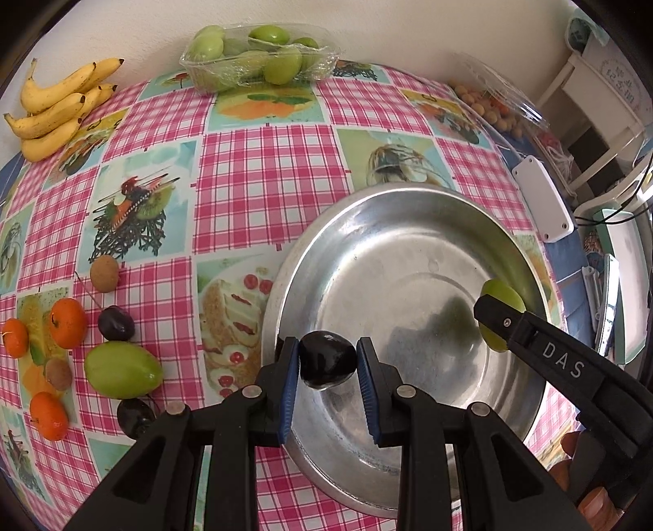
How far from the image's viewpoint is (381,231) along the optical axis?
177 mm

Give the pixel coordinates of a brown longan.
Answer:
(104, 272)

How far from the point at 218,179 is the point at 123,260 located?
0.100m

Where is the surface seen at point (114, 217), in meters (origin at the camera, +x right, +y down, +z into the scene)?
(-0.179, -0.053, 0.152)

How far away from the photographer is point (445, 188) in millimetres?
171

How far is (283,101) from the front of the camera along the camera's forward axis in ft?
0.708

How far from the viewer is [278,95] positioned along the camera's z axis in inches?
8.68

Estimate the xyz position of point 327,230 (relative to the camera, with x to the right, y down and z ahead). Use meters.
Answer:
(0.001, -0.029, 0.144)

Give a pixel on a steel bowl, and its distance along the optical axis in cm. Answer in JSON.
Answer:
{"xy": [408, 228], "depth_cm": 18.4}

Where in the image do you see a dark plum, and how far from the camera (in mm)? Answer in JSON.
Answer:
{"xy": [326, 358], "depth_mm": 111}

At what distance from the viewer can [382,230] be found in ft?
0.581

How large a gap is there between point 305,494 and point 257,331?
0.117 meters

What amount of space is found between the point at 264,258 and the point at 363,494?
16.2 centimetres

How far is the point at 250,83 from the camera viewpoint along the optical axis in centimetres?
21.4

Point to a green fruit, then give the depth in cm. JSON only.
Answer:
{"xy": [122, 369], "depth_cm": 10.0}

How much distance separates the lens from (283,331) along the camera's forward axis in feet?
0.410

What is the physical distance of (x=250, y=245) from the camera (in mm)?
166

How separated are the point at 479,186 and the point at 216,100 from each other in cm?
31.3

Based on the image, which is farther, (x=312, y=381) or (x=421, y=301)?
(x=421, y=301)

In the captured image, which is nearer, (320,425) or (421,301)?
(320,425)

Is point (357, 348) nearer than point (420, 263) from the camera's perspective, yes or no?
Yes
